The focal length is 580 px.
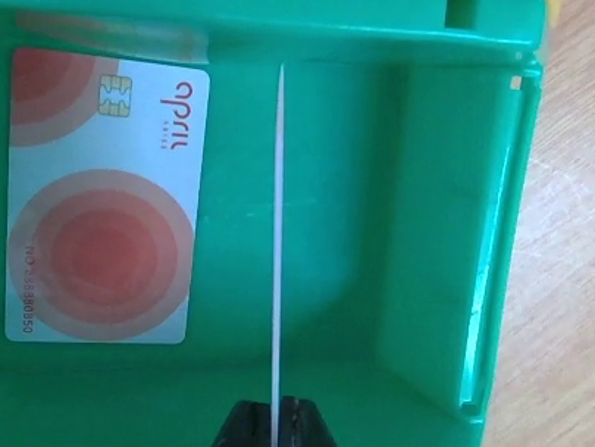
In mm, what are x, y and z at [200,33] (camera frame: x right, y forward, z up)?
(-18, 107, 36)

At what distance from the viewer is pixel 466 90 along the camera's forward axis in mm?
157

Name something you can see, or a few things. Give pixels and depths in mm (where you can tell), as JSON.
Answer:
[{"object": "green bin", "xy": [437, 216], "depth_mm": 170}, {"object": "thin card", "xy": [278, 231]}]

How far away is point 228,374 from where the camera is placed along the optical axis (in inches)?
7.19

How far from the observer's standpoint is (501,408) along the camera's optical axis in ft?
0.764

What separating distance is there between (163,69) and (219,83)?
0.054ft

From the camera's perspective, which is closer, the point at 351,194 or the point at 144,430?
the point at 144,430

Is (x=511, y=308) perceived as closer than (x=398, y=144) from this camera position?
No

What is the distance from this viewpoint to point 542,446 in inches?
9.62

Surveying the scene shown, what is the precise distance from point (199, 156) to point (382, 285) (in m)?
0.075

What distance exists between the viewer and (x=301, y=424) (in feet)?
0.269

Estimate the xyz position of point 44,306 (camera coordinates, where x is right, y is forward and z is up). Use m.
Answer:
(-0.076, 0.168, -0.025)

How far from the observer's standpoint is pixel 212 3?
0.093 metres

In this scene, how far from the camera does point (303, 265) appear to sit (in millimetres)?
190

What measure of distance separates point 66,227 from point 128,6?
0.304 ft

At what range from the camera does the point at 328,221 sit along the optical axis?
0.618ft

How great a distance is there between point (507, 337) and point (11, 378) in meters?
0.176

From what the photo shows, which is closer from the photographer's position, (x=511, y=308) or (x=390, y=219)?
(x=390, y=219)
